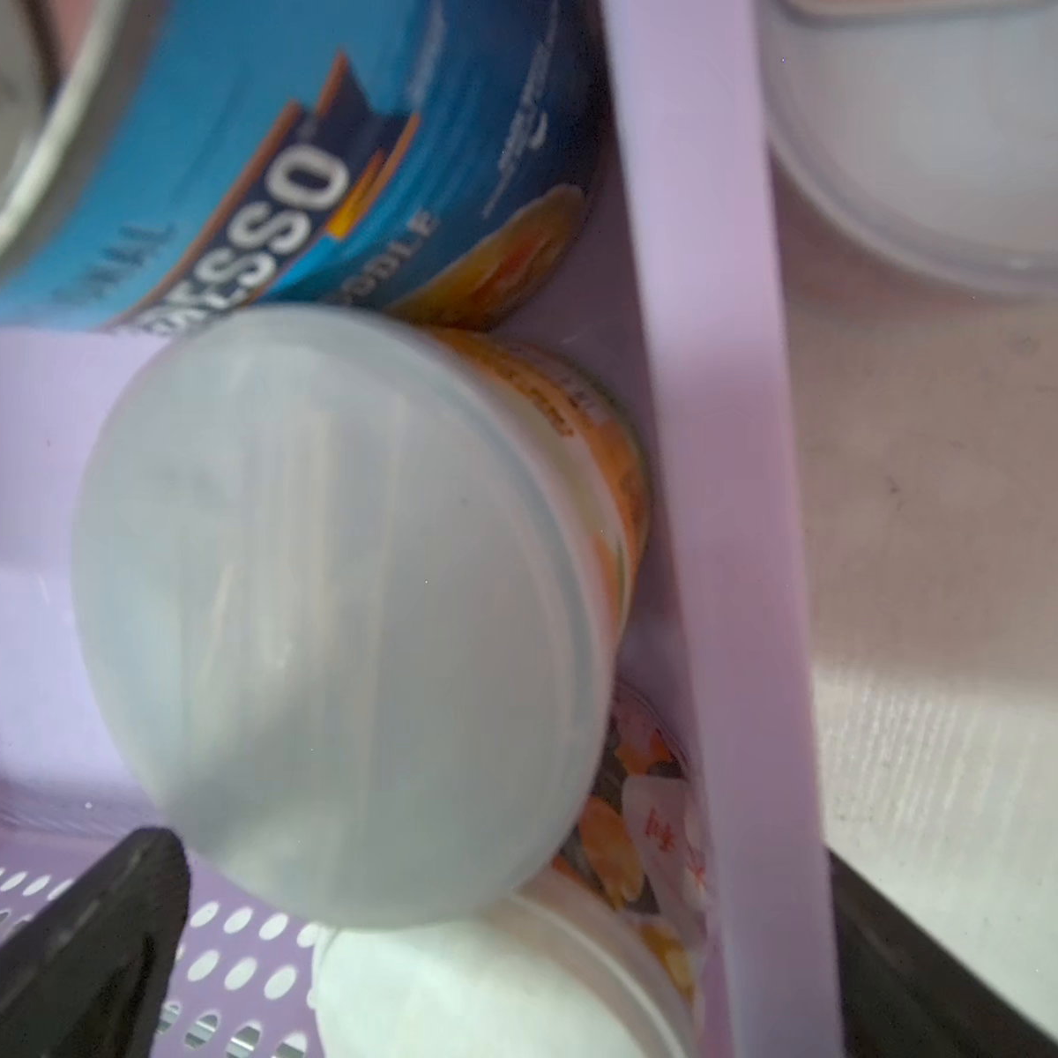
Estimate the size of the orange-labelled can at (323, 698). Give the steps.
Actual size ≈ 7.8 cm
Edges: (279, 908), (404, 325)
Apparent size = √((404 - 279)² + (908 - 325)²) = 596 px
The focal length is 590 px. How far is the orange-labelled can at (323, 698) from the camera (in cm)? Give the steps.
Depth = focal length × actual size / apparent size = 590 × 7.8 / 596 = 7.7 cm
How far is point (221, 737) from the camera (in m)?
0.082
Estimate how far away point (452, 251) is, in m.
0.085
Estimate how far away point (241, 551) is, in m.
0.074
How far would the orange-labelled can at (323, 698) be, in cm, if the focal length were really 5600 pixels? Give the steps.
Depth = focal length × actual size / apparent size = 5600 × 7.8 / 596 = 73.3 cm
